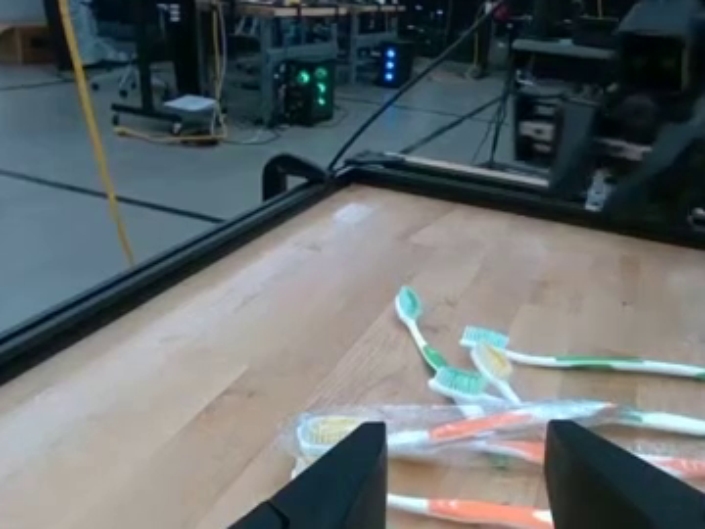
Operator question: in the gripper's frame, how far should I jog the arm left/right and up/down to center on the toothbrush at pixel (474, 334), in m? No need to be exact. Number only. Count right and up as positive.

(+0.04, -0.09)

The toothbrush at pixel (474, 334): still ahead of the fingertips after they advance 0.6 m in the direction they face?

no

